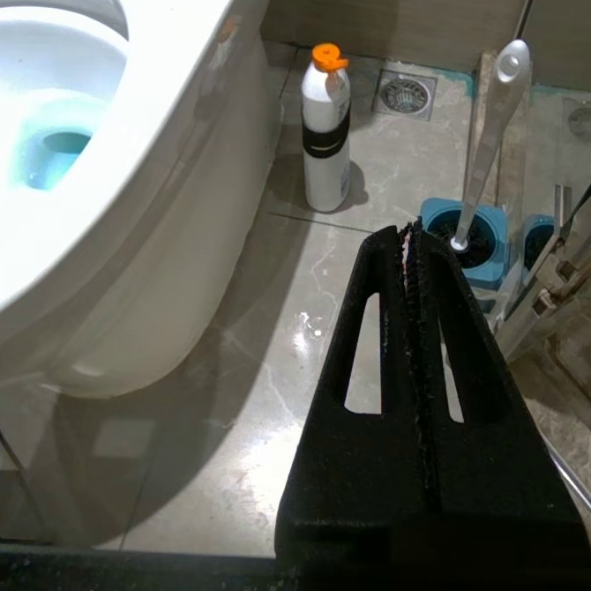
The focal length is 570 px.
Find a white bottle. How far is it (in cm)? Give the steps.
Pixel: (326, 89)
Opposite edges: (302, 127), (348, 127)
Span in the image = 348 - 302 = 46 px
True span ≈ 5.6 cm
Depth = focal length · true span / span in the image = 570 · 5.6 / 46 = 69.4 cm
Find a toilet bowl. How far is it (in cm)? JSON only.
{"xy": [32, 111], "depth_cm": 60.8}
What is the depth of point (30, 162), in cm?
61.2
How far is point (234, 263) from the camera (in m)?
0.788
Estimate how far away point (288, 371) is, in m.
0.730
